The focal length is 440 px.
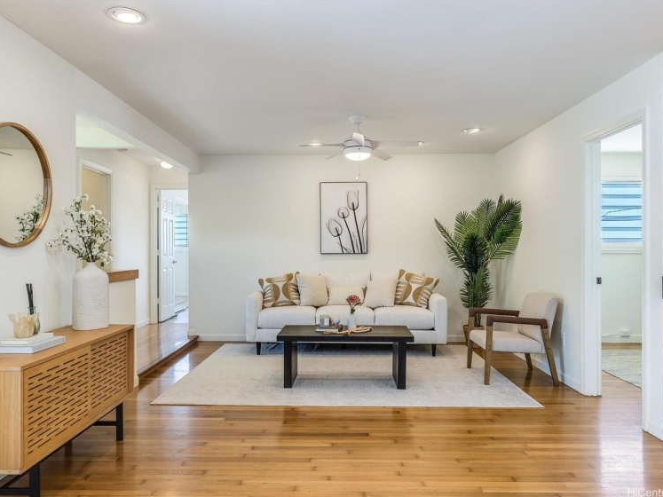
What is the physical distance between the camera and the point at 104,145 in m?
5.15

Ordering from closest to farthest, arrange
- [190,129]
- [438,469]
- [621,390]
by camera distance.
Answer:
1. [438,469]
2. [621,390]
3. [190,129]

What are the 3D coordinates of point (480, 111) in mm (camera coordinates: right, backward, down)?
(1402, -4180, -1289)

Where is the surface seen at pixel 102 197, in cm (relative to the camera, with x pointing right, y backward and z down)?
(-307, -594, -69)

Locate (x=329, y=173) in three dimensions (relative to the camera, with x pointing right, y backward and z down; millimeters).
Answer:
(-24, -6176, -1044)

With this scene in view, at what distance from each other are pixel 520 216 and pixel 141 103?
13.7 ft

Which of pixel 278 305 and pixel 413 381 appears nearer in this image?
pixel 413 381

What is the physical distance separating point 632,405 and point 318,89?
11.7 ft

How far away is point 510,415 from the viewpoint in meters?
3.33

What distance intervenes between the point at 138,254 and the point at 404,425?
516 centimetres

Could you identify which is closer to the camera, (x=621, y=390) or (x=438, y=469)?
(x=438, y=469)

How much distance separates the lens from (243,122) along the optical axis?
4499mm

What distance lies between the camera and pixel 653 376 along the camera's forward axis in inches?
120

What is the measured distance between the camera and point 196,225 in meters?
6.16

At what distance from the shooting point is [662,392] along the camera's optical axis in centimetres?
298

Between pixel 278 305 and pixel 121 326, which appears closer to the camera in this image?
pixel 121 326

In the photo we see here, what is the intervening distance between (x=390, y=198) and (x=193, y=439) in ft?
13.7

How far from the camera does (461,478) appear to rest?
2.40 metres

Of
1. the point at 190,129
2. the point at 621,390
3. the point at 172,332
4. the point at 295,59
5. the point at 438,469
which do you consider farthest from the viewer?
the point at 172,332

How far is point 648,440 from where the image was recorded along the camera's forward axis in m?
2.92

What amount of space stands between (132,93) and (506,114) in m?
3.37

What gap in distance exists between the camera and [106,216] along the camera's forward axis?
5.94m

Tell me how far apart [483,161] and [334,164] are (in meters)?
2.06
